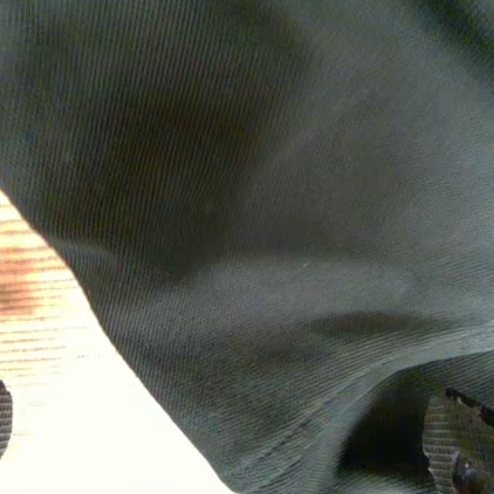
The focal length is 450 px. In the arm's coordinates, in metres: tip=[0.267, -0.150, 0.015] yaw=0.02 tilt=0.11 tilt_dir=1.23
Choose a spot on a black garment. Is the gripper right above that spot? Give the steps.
Black garment: at (334, 183)
Where the gripper would land: (214, 343)
Offset right in the image ≈ 0.028 m
Offset up in the image ≈ 0.042 m
Image right, in the arm's axes = (cos(yaw), sin(yaw)) = (cos(0.02), sin(0.02)) = (1.000, 0.020)
Image up, in the arm's axes = (-sin(yaw), cos(yaw)) = (-0.020, 1.000)
Move = offset right × image right + offset up × image up = 0.028 × (1.000, 0.020) + 0.042 × (-0.020, 1.000) = (0.027, 0.043) m
Target = tip + move = (0.267, -0.150) + (0.027, 0.043) = (0.294, -0.107) m
Distance to move = √(0.027² + 0.043²) = 0.051 m
Lined up (within 0.02 m)? 0.051 ≥ 0.02, so no
